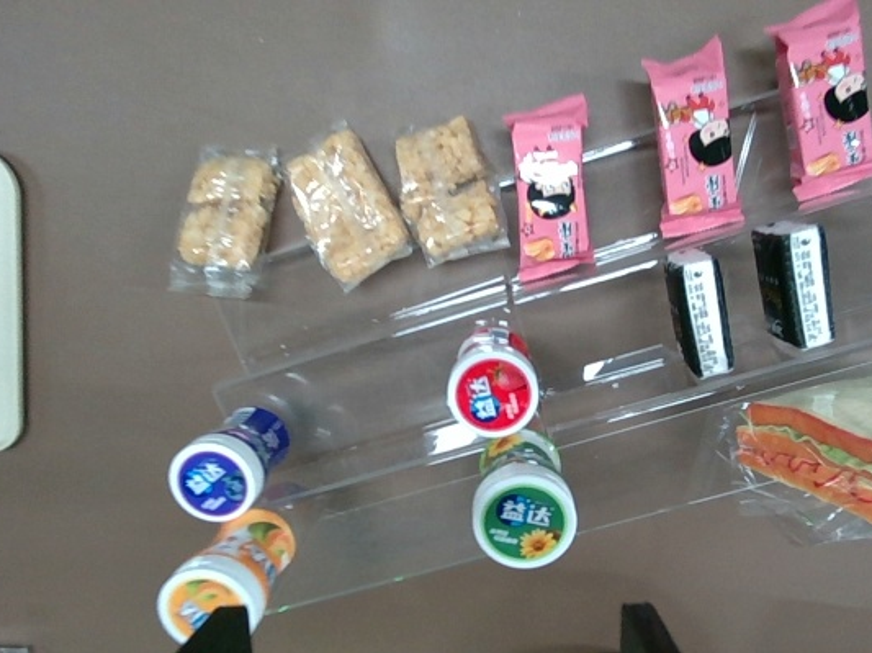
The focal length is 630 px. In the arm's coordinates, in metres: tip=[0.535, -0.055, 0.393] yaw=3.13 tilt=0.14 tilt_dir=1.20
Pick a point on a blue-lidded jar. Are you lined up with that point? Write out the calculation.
Blue-lidded jar: pixel (218, 475)
Spot straight below the gripper: (485, 384)
Gap right in the picture ≈ -0.169 m
Gap up in the picture ≈ -0.056 m
Picture right, in the arm's axes = (cos(yaw), sin(yaw)) = (cos(3.13), sin(3.13)) = (-1.000, 0.012)
Picture up, in the arm's axes = (-sin(yaw), cos(yaw)) = (-0.012, -1.000)
Move = gap right × picture right + gap up × picture up = -0.169 × (-1.000, 0.012) + (-0.056) × (-0.012, -1.000) = (0.170, 0.054) m
Goal = tip + move = (0.535, -0.055) + (0.170, 0.054) = (0.705, -0.001) m
Distance to move = √(0.170² + 0.054²) = 0.178 m
Lined up (within 0.02 m)? 0.178 ≥ 0.02, so no
